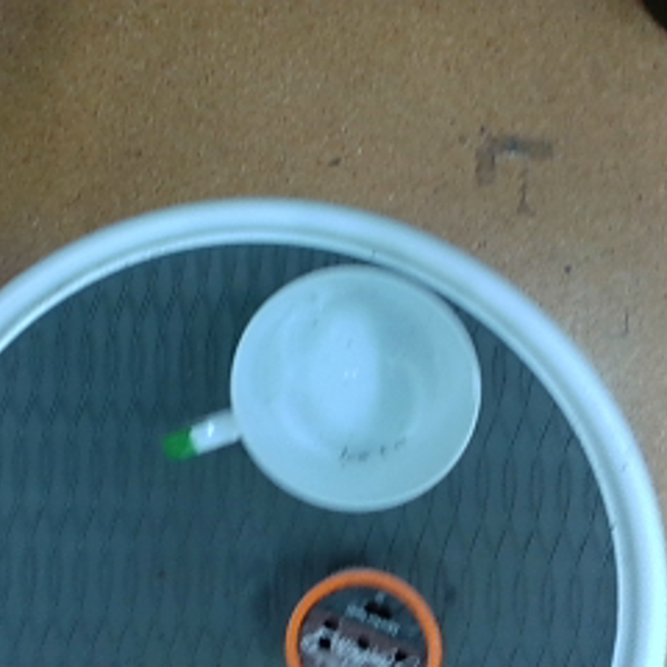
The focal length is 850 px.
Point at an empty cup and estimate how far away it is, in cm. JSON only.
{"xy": [357, 390], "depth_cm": 31.7}
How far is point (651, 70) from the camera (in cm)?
50.2
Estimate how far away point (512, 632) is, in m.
0.32
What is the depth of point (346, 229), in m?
0.32
